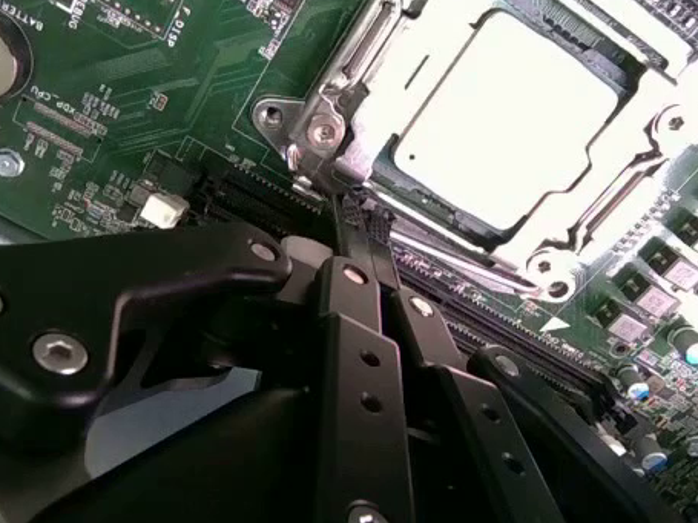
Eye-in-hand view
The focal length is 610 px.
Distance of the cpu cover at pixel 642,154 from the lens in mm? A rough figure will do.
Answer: 156 mm
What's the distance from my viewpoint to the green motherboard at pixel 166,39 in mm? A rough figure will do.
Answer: 139 mm
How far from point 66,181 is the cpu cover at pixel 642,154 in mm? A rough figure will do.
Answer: 147 mm
